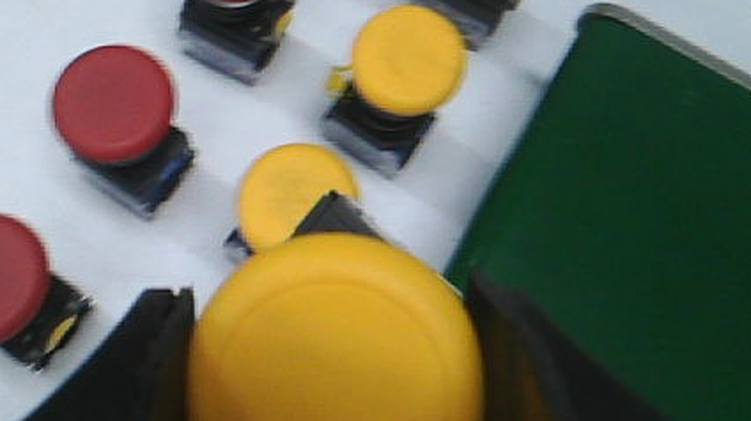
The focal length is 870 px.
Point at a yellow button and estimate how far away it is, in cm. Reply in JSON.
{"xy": [333, 381], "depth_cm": 10.7}
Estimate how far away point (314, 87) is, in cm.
35.6
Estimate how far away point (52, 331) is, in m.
0.283
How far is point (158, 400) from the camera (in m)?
0.095
